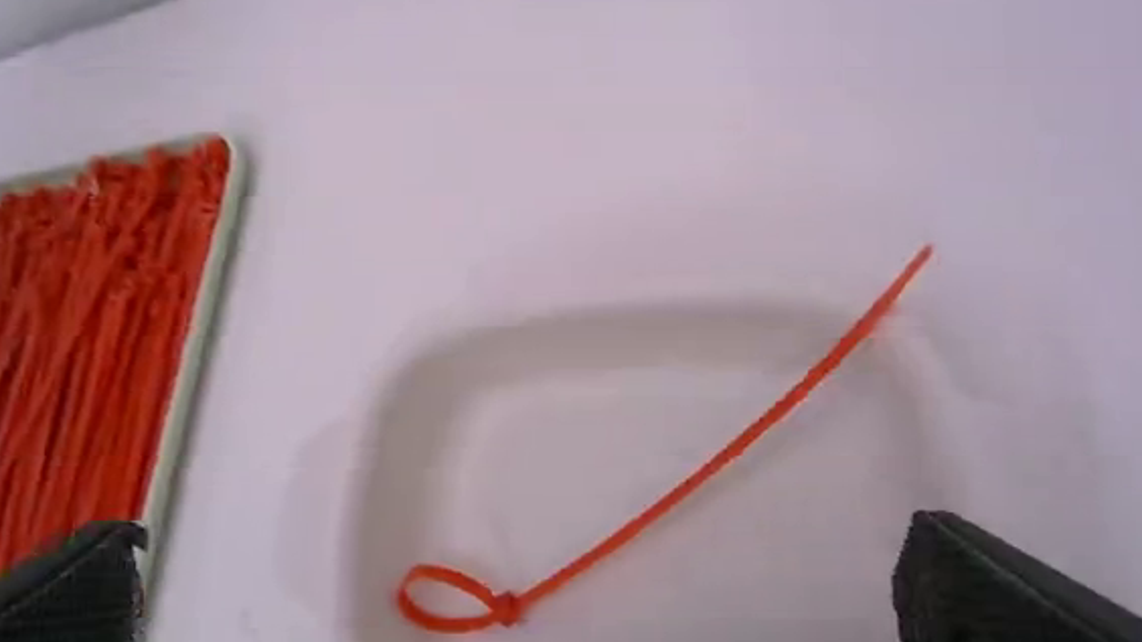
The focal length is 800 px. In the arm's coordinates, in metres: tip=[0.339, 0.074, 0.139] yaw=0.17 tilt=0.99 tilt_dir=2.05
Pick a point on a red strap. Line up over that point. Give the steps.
Red strap: pixel (505, 606)
Where the gripper would land: (771, 626)
Offset right in the picture ≈ -0.086 m
Offset up in the picture ≈ 0.009 m
Picture right, in the arm's axes = (cos(yaw), sin(yaw)) = (cos(0.17), sin(0.17)) = (0.986, 0.169)
Picture up, in the arm's axes = (-sin(yaw), cos(yaw)) = (-0.169, 0.986)
Move = offset right × picture right + offset up × picture up = -0.086 × (0.986, 0.169) + 0.009 × (-0.169, 0.986) = (-0.086, -0.006) m
Goal = tip + move = (0.339, 0.074) + (-0.086, -0.006) = (0.253, 0.068) m
Distance to move = √((-0.086)² + (-0.006)²) = 0.086 m
Already lined up (within 0.02 m)? 0.086 ≥ 0.02, so no
